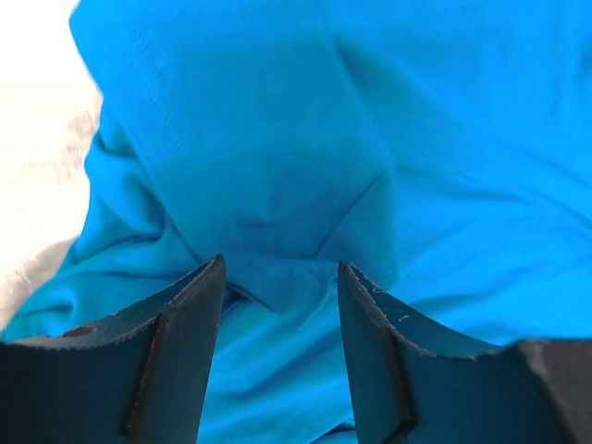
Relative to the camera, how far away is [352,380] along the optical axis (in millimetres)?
111

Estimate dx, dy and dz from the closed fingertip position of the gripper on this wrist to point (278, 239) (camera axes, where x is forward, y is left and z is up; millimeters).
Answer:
(26, 2, 11)

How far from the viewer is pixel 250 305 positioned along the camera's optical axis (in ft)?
0.62

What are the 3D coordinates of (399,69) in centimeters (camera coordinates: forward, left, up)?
(17.0, -4.9, 7.3)

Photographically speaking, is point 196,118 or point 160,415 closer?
point 160,415

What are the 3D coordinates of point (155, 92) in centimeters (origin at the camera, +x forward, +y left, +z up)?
(14.1, 5.4, 5.1)

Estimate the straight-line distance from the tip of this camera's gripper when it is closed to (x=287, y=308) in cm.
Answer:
3.0

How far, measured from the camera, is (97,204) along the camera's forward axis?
5.80 inches

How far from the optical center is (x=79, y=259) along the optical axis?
0.15 meters

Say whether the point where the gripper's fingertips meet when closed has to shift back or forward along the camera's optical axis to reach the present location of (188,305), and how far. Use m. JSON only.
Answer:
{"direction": "back", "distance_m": 0.048}

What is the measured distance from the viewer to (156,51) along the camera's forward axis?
0.14m

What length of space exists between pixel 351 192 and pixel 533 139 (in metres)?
0.12

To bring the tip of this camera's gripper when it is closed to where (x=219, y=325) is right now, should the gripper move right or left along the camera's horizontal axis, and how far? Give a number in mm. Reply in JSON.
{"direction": "left", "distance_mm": 33}

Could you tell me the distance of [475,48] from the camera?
0.587 feet

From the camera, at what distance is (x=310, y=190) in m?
0.17

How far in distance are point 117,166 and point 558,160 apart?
251 mm

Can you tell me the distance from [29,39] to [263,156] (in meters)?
0.09

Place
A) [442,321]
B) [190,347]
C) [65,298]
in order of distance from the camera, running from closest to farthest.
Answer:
[190,347], [65,298], [442,321]

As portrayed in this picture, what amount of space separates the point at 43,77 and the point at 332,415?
0.22 meters

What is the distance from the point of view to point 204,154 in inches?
6.02

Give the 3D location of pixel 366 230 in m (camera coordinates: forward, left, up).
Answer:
(0.176, -0.035, -0.003)

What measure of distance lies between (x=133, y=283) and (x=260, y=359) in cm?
8.7

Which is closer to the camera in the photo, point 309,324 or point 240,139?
point 240,139

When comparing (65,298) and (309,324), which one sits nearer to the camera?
(65,298)

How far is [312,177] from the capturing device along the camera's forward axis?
0.17 meters

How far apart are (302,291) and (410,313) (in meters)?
0.08

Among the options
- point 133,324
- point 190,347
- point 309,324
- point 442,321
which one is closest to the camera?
point 133,324
